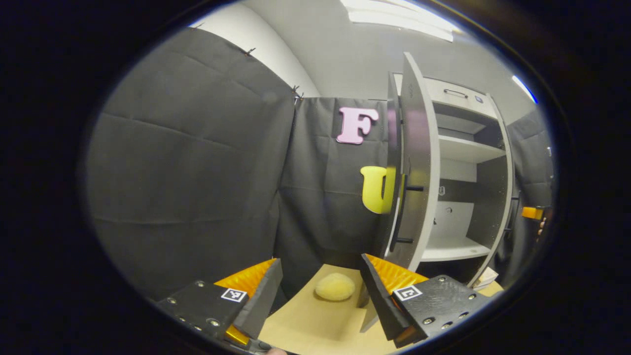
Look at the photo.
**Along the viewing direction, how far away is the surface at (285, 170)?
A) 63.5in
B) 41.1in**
B

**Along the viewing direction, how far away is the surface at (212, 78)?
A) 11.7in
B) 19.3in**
B

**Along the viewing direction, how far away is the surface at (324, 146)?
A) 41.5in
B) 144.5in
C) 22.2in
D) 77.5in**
A

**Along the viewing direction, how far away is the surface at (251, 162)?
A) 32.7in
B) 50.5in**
A

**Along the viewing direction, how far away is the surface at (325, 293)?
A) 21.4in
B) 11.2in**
A

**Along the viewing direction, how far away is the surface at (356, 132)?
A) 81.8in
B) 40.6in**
B

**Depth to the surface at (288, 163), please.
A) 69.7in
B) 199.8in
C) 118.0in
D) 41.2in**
D

